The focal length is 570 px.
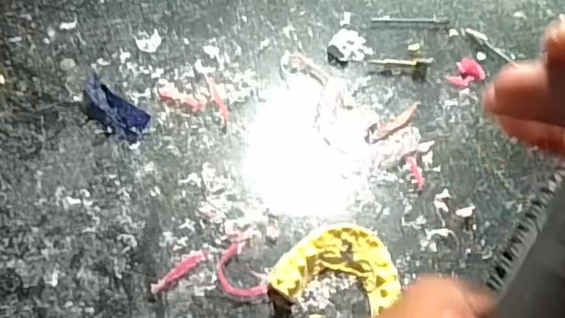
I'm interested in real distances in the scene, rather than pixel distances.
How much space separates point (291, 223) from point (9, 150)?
0.520 feet

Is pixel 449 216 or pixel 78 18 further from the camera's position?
pixel 78 18

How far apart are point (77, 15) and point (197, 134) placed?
11.5 cm

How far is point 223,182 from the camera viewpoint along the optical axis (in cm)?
30.1

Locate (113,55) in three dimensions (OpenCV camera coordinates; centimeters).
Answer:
(-10.1, -6.1, 33.3)

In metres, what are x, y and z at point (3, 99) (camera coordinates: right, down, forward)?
(-0.161, -0.034, 0.316)

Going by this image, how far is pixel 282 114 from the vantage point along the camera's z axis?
0.32 m

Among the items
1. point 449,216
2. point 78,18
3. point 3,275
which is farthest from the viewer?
point 78,18

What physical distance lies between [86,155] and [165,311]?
98mm

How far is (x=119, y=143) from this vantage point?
0.31 m

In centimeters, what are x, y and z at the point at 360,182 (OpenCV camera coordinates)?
(4.1, 1.3, 30.8)

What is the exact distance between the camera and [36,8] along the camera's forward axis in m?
0.35

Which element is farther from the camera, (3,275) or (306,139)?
(306,139)

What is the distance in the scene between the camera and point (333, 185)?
30.6cm

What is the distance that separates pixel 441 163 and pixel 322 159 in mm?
64

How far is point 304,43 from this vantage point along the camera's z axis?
0.35 meters

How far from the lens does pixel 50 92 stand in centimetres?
31.9

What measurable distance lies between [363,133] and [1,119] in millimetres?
203

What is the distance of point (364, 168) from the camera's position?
0.31m

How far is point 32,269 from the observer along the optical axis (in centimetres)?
27.1

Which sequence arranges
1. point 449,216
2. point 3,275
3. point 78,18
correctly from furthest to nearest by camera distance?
point 78,18 → point 449,216 → point 3,275

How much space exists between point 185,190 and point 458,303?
15.2cm
